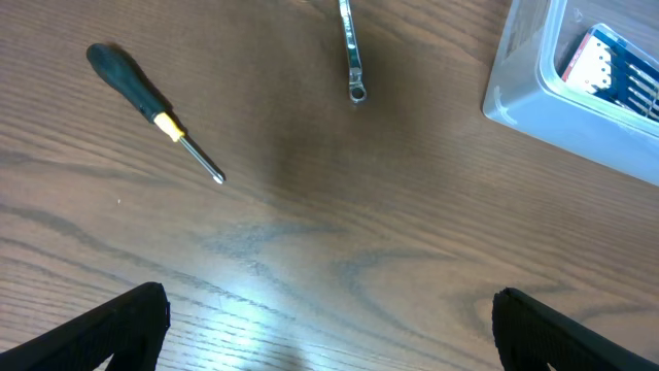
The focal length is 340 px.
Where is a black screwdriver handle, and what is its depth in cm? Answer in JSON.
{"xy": [110, 63], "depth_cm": 26.3}
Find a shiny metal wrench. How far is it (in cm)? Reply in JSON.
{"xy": [355, 86], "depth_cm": 29.5}
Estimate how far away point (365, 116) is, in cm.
30.0
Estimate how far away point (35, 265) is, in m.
0.26
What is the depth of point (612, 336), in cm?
30.7
